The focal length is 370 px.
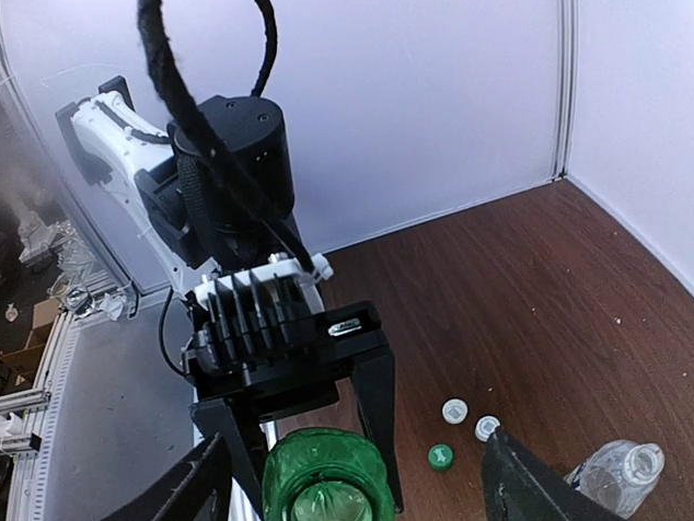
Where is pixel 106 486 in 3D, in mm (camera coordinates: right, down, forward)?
(-372, 349, 417)

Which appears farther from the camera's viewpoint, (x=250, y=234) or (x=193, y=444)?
(x=193, y=444)

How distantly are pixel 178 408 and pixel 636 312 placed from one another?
73.2 centimetres

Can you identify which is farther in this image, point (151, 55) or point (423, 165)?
point (423, 165)

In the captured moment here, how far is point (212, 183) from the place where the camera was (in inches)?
6.59

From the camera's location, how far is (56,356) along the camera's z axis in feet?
2.12

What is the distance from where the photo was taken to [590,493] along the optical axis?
8.36 inches

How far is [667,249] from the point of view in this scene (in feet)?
1.66

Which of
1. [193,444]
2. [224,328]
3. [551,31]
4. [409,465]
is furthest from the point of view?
[551,31]

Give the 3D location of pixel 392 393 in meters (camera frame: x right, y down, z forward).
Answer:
(0.020, 0.060, 0.159)

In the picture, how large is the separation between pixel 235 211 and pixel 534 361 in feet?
1.46

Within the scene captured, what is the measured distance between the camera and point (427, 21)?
52.3cm

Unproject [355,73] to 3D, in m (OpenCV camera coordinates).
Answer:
(0.013, -0.305, 0.558)

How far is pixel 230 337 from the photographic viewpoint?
95 millimetres

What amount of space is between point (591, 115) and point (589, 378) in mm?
531

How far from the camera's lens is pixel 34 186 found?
2.916 feet

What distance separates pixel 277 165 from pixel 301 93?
443mm

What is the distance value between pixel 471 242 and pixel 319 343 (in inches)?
21.25

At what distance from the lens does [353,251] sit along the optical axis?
2.283 ft

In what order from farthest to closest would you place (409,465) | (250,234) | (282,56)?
(282,56)
(409,465)
(250,234)

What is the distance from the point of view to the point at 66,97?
447 millimetres

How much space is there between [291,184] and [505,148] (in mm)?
663

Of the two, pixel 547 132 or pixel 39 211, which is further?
pixel 39 211
